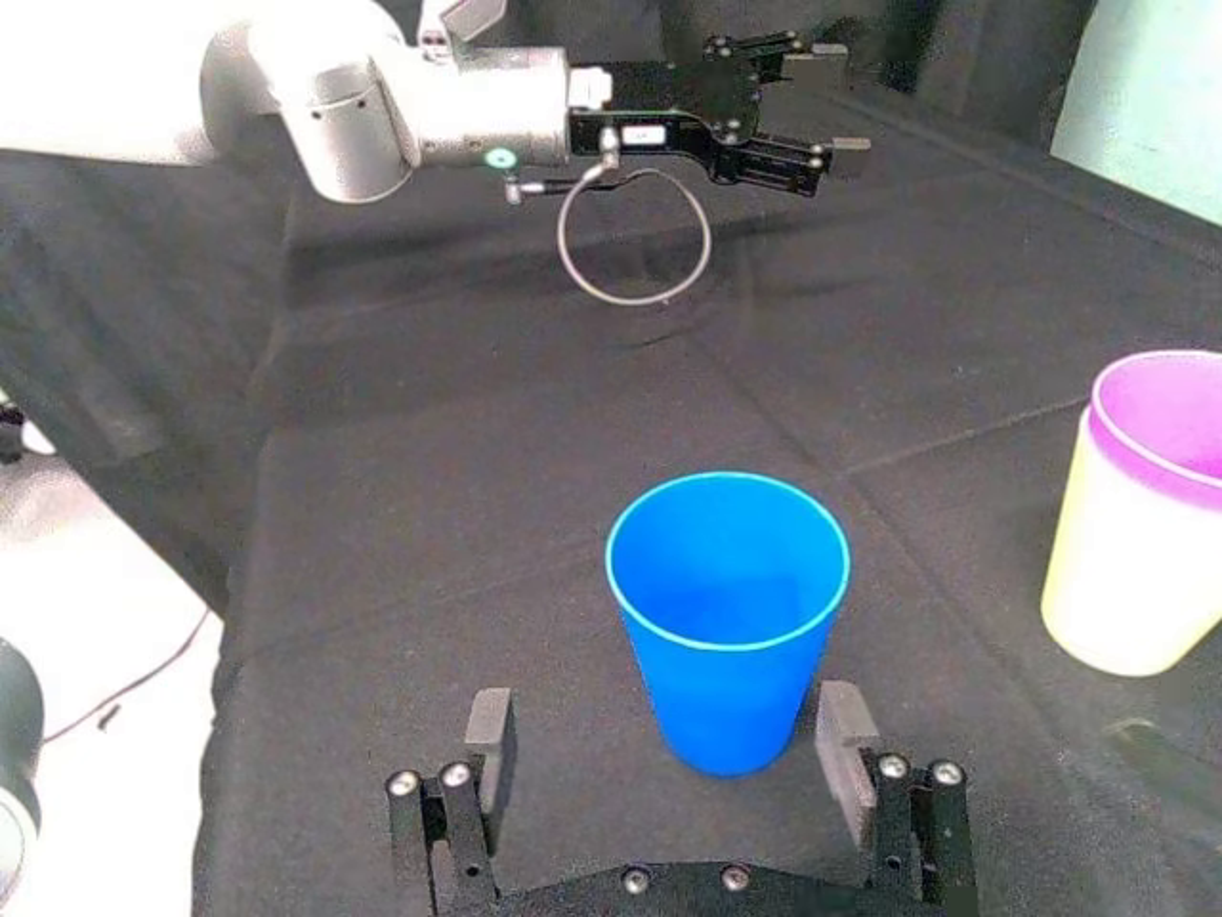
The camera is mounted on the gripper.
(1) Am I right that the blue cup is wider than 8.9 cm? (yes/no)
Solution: No.
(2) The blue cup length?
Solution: The span of the blue cup along its longest direction is 8.6 cm.
